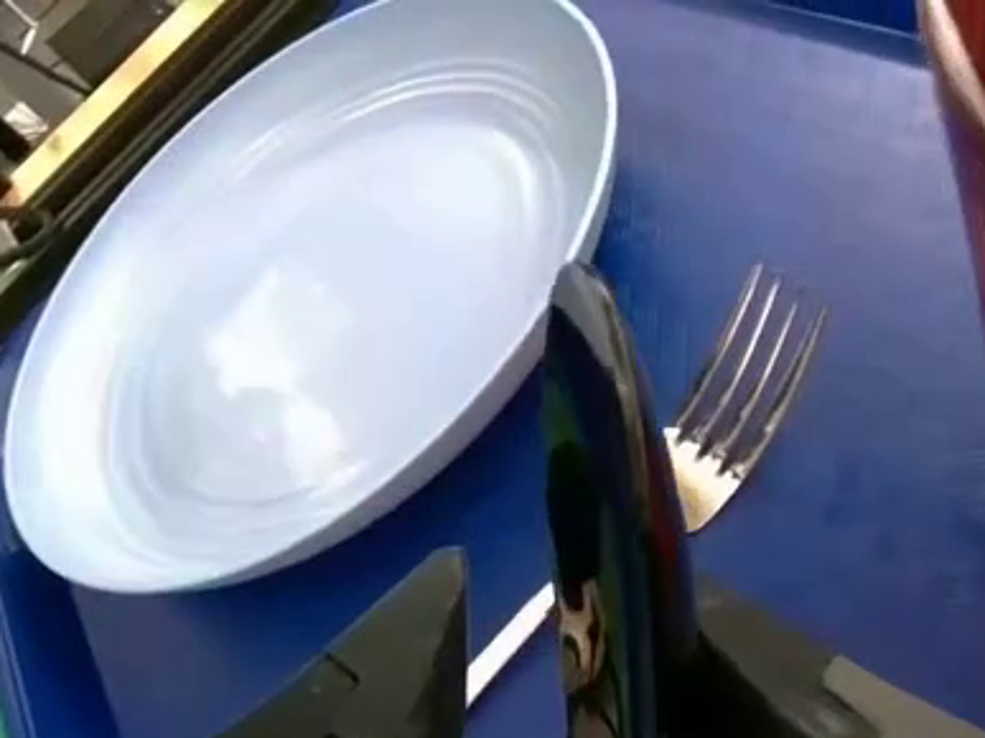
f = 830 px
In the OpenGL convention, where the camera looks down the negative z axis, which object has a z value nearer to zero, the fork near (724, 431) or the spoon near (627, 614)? The spoon.
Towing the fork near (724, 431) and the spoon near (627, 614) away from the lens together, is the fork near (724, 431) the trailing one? No.
